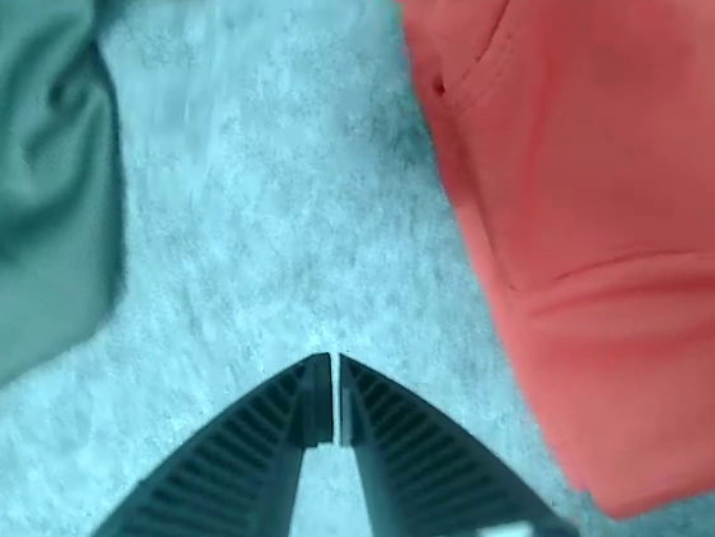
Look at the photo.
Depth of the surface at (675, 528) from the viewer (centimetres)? 19.3 centimeters
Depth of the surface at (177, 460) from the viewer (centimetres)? 9.5 centimeters
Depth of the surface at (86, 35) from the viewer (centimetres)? 16.8 centimeters
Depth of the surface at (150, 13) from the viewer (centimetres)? 18.3 centimeters
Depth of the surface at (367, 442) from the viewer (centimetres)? 10.3 centimeters
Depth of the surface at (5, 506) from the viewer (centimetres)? 22.4 centimeters
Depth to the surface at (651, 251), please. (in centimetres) 18.0 centimeters
